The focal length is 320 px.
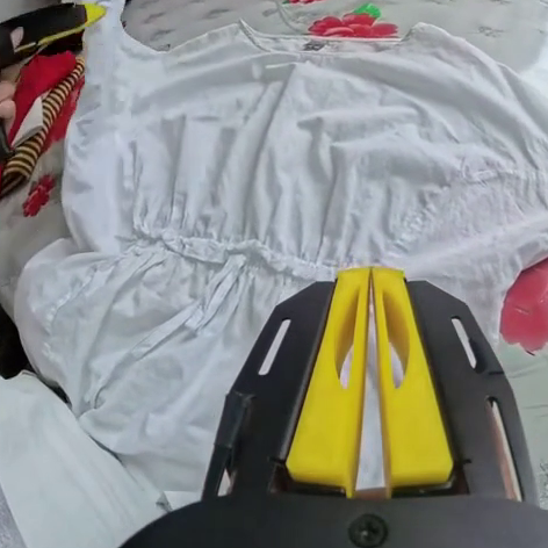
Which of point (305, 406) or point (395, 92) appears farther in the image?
point (395, 92)

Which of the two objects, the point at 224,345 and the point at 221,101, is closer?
the point at 224,345

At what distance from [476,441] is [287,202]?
0.33 meters

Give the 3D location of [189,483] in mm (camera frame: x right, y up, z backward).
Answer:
(-94, -205, -289)

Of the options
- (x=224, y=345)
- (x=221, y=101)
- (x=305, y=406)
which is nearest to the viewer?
(x=305, y=406)

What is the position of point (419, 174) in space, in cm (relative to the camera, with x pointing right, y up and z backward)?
(15.7, 11.2, -32.6)

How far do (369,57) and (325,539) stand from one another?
0.52m

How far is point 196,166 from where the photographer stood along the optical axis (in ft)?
1.39

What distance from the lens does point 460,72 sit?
13.62 inches

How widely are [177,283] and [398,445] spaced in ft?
1.07

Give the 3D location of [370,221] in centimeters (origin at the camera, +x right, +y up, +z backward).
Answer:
(9.9, 5.6, -32.5)

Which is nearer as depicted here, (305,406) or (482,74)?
(305,406)

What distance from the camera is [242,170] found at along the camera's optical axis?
0.40 metres

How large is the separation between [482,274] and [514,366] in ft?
0.31

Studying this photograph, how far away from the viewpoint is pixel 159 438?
1.019 ft

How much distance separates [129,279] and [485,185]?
417 mm

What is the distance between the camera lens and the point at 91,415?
0.33m

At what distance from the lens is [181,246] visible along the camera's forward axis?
37.5 centimetres

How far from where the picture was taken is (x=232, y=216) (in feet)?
1.25

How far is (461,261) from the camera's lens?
280 mm

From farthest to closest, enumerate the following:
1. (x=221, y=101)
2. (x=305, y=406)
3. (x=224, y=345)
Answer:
(x=221, y=101)
(x=224, y=345)
(x=305, y=406)

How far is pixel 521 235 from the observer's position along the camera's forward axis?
267 mm

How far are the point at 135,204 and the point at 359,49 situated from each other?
0.40 meters
